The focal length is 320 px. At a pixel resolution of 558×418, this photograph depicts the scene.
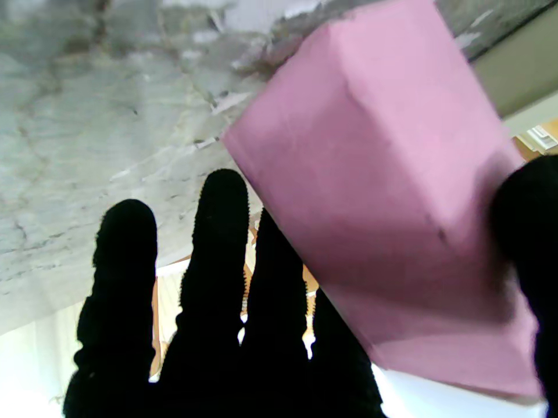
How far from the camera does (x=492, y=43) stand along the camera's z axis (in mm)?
180

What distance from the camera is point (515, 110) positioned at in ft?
0.552

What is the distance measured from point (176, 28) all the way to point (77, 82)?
29 mm

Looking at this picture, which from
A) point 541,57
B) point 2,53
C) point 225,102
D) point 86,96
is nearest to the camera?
point 2,53

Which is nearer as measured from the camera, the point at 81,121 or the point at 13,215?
the point at 81,121

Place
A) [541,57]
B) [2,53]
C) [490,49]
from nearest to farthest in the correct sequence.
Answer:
[2,53] < [541,57] < [490,49]

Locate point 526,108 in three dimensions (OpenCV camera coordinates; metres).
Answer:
(0.126, -0.051, 0.166)

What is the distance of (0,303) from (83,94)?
0.285 m

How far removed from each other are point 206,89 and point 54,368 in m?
0.503

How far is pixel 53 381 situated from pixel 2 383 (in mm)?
76

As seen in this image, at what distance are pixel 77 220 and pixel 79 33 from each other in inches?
4.89

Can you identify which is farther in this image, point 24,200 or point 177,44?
point 24,200

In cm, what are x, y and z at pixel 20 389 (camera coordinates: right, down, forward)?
(-35.5, 24.8, 41.4)

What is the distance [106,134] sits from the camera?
105 mm

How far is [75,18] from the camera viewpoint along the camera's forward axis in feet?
0.208

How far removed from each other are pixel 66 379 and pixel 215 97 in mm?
489

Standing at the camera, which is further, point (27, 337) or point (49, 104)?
point (27, 337)

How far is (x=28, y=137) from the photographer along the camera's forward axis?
0.089 meters

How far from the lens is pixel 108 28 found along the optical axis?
2.72 inches

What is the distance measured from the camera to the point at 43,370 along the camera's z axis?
1.389 feet

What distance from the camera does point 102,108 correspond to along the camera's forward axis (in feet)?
0.302

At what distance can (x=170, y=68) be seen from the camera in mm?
90

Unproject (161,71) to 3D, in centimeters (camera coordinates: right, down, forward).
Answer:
(-3.3, -3.9, 8.9)
